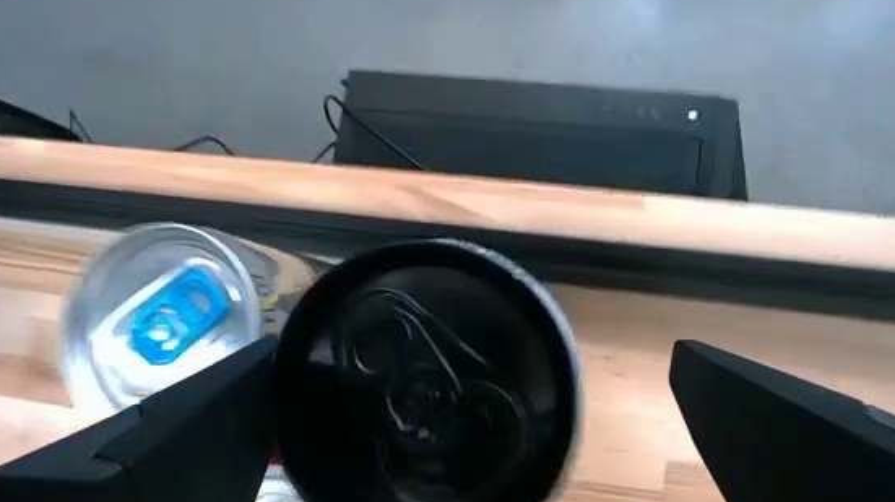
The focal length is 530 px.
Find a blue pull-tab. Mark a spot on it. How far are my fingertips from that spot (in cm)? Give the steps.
Where the fingertips would meet: pixel (495, 358), depth ≈ 10.9 cm
Blue pull-tab: pixel (182, 311), depth ≈ 12.2 cm
Forward = object depth - fingertip depth = 12.2 - 10.9 = 1.3 cm
Right of the fingertips ≈ -7.1 cm
Down from the fingertips ≈ -0.9 cm
Total distance = √(forward² + right² + down²) = √(1.3² + (-7.1)² + (-0.9)²) = 7.3 cm
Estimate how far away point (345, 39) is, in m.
1.223
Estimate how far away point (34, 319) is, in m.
0.281
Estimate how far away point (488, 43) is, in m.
1.172
